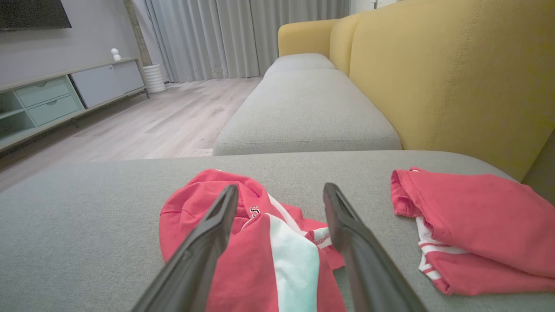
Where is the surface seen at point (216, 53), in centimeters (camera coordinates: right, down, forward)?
(-100.2, -195.0, 343.1)

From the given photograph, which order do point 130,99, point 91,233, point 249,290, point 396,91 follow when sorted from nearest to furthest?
point 249,290, point 91,233, point 396,91, point 130,99

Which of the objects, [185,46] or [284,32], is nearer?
[284,32]

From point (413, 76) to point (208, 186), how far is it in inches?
24.21

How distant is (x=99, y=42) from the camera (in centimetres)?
237.8

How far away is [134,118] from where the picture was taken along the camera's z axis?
82.53 inches

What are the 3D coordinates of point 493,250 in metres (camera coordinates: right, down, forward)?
(0.211, 0.076, 0.199)

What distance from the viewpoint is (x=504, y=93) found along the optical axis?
42.9 centimetres

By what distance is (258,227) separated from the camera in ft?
0.563

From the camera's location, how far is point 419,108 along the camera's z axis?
0.550 meters

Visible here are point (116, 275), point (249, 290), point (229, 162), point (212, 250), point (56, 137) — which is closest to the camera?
point (212, 250)

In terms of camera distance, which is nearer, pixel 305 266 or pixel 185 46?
pixel 305 266

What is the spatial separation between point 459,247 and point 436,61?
465 mm

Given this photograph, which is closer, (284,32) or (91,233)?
(91,233)

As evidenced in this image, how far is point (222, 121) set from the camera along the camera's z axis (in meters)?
1.774

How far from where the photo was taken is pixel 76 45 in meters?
2.139

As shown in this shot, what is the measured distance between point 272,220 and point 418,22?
69.7 centimetres

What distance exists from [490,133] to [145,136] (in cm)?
194.9

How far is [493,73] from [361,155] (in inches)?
12.59

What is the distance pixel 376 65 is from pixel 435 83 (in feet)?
1.518

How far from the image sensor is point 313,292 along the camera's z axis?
0.498 ft

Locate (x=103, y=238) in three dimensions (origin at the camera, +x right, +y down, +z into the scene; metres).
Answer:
(-0.234, 0.088, 0.280)

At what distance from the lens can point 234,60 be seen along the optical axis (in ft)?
11.286
